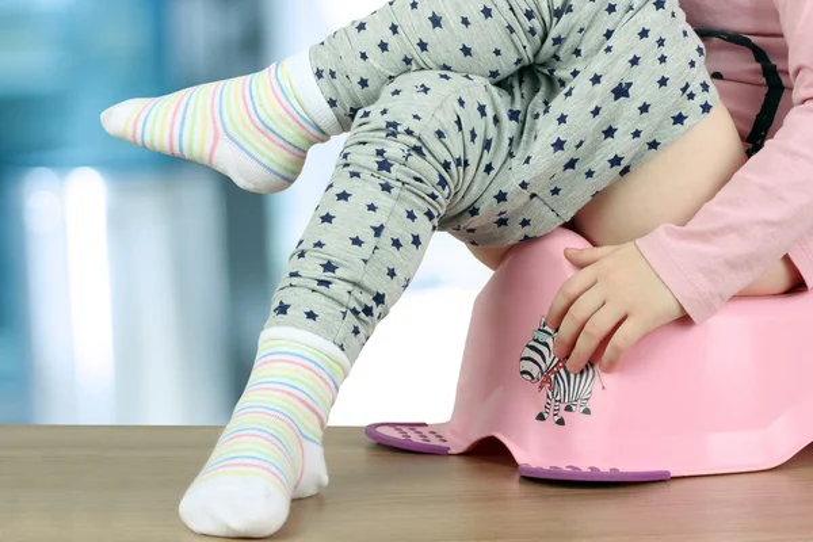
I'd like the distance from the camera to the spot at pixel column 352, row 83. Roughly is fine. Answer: Approx. 1.02 metres
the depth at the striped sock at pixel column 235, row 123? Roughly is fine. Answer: Approx. 1.04 metres
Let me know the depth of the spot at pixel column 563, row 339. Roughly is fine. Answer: Approx. 1.02 metres
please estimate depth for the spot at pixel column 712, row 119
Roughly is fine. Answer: Approx. 1.04 metres
